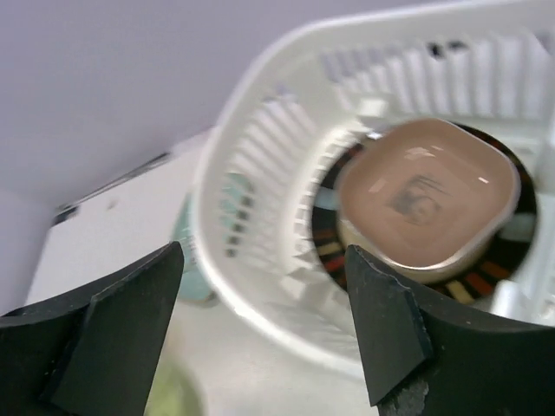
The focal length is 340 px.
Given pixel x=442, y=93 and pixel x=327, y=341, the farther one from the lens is pixel x=442, y=93.
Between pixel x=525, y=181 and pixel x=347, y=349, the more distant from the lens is pixel x=525, y=181.
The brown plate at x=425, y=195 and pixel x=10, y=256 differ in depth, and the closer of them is the brown plate at x=425, y=195.
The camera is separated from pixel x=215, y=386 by 44.4 centimeters.
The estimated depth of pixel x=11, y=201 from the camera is 89.0 centimeters.
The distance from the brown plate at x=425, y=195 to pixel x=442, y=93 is 12.9 centimeters.
